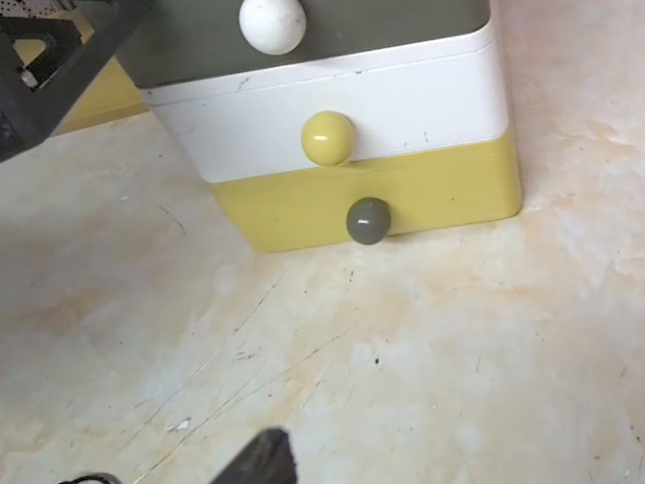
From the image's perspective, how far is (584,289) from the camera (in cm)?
31.8

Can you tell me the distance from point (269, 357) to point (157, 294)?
112mm

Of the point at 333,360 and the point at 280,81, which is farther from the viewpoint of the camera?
the point at 333,360

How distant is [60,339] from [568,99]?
0.408 metres

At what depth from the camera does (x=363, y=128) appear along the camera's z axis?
12.65 inches

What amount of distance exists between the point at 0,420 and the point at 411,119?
1.035ft

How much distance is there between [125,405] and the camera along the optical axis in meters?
0.405

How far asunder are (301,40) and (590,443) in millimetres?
245

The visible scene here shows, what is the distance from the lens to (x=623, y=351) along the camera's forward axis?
0.289m

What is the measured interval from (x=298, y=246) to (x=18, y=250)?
253 mm

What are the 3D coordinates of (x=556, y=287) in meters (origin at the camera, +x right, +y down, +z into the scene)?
(0.146, 0.028, 0.327)

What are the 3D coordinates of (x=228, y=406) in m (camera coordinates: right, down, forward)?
(-0.048, 0.088, 0.375)

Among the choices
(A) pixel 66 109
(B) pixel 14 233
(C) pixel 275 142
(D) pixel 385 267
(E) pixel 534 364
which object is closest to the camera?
(A) pixel 66 109

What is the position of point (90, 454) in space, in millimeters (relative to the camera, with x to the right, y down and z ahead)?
(-124, 110, 395)

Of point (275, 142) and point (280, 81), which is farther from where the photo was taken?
point (275, 142)

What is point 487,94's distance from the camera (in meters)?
0.289

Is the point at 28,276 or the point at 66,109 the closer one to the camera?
the point at 66,109

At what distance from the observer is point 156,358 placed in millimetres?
418

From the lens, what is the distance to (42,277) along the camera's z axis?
511 millimetres

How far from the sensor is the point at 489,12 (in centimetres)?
26.3

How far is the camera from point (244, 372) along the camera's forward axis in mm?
384

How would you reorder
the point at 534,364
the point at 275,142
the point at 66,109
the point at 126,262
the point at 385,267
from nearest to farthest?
1. the point at 66,109
2. the point at 534,364
3. the point at 275,142
4. the point at 385,267
5. the point at 126,262

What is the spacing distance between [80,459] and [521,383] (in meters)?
0.261
